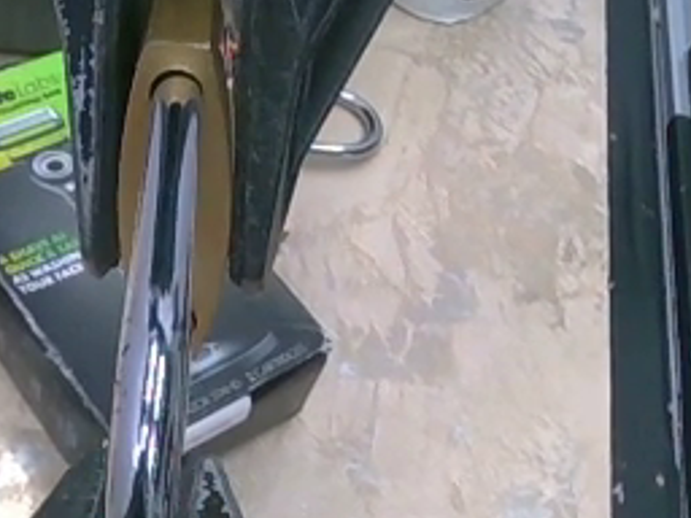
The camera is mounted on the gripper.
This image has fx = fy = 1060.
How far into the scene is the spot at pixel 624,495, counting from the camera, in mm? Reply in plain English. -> The z-distance from the camera to the spot at pixel 624,495 is 468 millimeters.
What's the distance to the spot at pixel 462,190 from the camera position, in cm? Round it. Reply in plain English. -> The range from the camera to the spot at pixel 462,190 is 56 centimeters.
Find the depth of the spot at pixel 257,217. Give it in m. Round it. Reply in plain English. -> The spot at pixel 257,217 lies at roughly 0.17 meters from the camera.
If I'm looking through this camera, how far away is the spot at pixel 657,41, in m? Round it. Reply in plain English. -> The spot at pixel 657,41 sits 0.70 meters from the camera.
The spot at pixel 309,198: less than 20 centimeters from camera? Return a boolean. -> false
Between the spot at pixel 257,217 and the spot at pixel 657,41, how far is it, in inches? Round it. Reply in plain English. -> Straight-line distance, the spot at pixel 657,41 to the spot at pixel 257,217: 23 inches.
